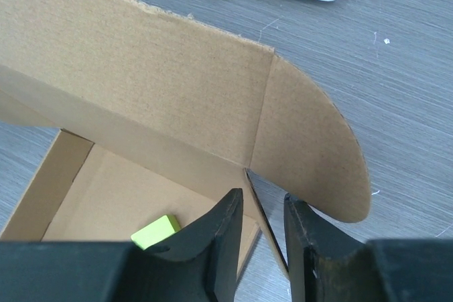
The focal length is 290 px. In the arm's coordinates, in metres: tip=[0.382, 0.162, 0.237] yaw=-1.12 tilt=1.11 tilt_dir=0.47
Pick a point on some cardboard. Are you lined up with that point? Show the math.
Cardboard: at (181, 106)
Where the gripper would land, going straight down: (273, 214)
Error right in the picture ~ -0.031 m
Error up in the picture ~ 0.034 m
Picture right, in the arm's axes = (cos(yaw), sin(yaw)) = (cos(-1.12), sin(-1.12)) = (0.436, -0.900)
Picture up, in the arm's axes = (-sin(yaw), cos(yaw)) = (0.900, 0.436)
Move = error right * picture right + error up * picture up = -0.031 * (0.436, -0.900) + 0.034 * (0.900, 0.436) = (0.017, 0.043) m
Target = tip + move = (0.382, 0.162) + (0.017, 0.043) = (0.399, 0.205) m
Distance to move = sqrt(0.017**2 + 0.043**2) = 0.046 m
Lined up (within 0.02 m)? 0.046 >= 0.02, so no
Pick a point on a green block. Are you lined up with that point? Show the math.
Green block: at (163, 228)
Where the gripper would land, going straight down: (273, 214)
Error right in the picture ~ -0.131 m
Error up in the picture ~ -0.016 m
Picture right, in the arm's axes = (cos(yaw), sin(yaw)) = (cos(-1.12), sin(-1.12)) = (0.436, -0.900)
Picture up, in the arm's axes = (-sin(yaw), cos(yaw)) = (0.900, 0.436)
Move = error right * picture right + error up * picture up = -0.131 * (0.436, -0.900) + (-0.016) * (0.900, 0.436) = (-0.072, 0.111) m
Target = tip + move = (0.382, 0.162) + (-0.072, 0.111) = (0.310, 0.273) m
Distance to move = sqrt((-0.072)**2 + 0.111**2) = 0.132 m
Lined up (within 0.02 m)? 0.132 >= 0.02, so no
